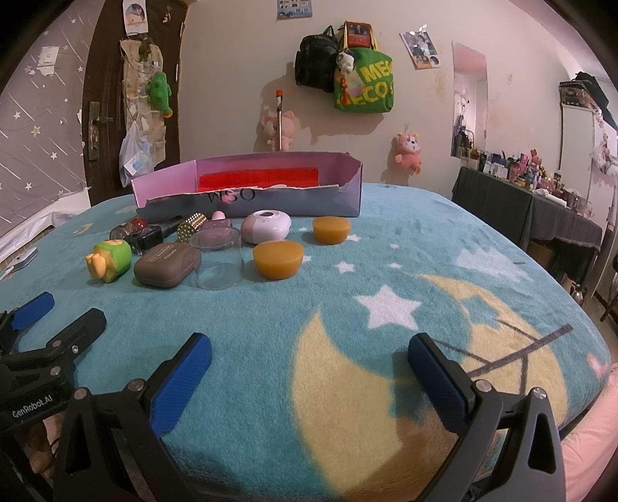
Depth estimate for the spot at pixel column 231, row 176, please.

44.7 centimeters

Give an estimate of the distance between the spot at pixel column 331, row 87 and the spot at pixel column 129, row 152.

105.0 centimeters

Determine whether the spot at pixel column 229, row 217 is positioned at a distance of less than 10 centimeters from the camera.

no

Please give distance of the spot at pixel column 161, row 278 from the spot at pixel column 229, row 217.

15.3 centimeters

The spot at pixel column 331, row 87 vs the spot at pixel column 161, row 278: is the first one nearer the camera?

no

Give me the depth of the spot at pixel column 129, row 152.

72.1 centimeters

